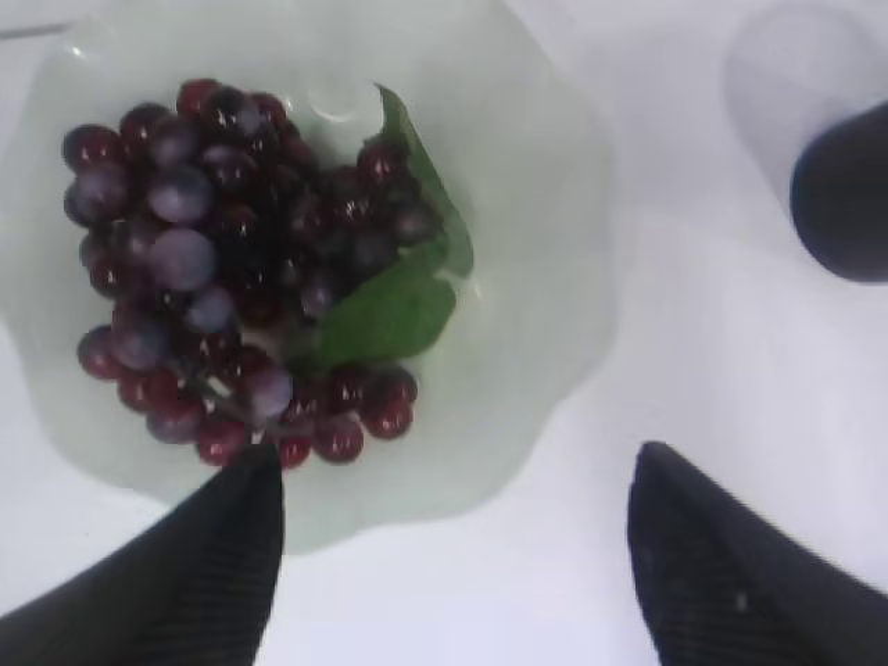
<question>Is the dark red grape at pixel (97, 360) left or right of the gripper, and by how much? Use centimetres.</question>
<answer>Left by 10.8cm.</answer>
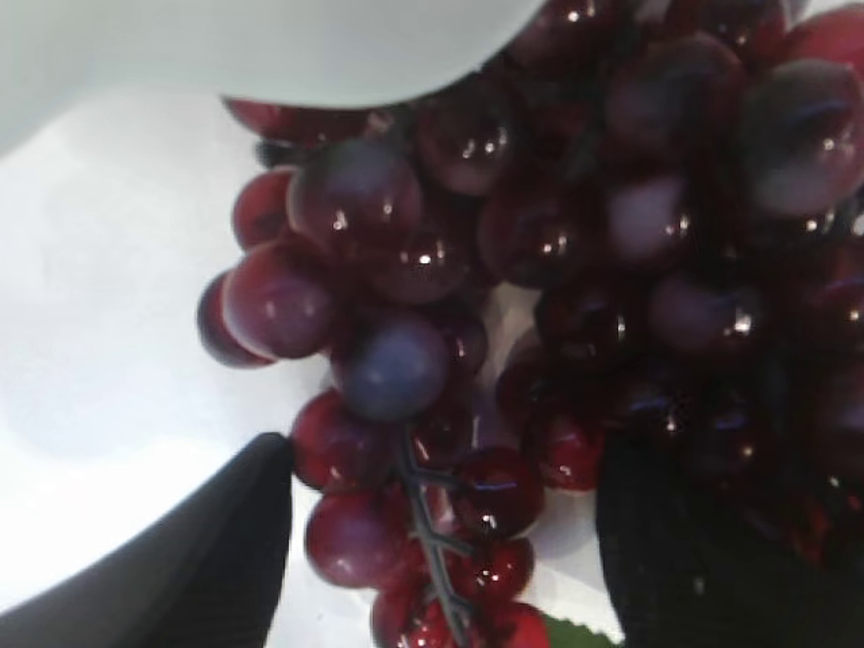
<question>Is the dark red grape at pixel (284, 309) left or right of the gripper, and by how much? Use centimetres.</question>
<answer>Left by 2.3cm.</answer>
